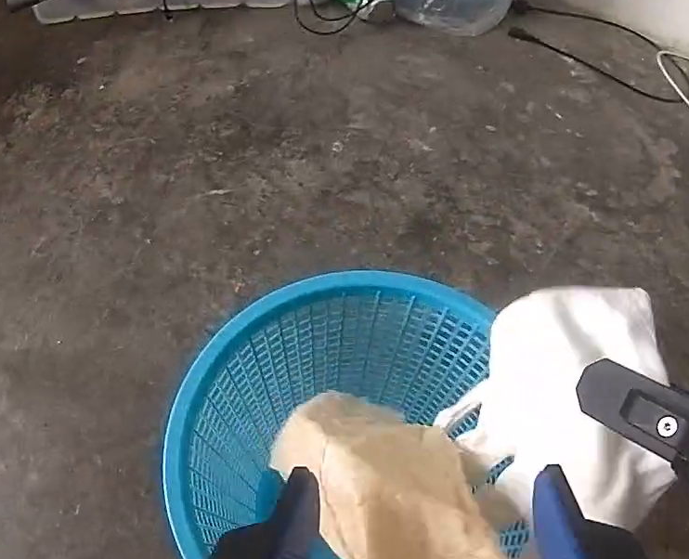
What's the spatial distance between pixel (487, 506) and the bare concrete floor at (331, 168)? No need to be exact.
Around 58 centimetres

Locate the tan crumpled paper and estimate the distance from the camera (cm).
(425, 540), 15 centimetres

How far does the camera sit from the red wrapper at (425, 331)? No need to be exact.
Not in the image

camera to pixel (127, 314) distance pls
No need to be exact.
Around 59 centimetres

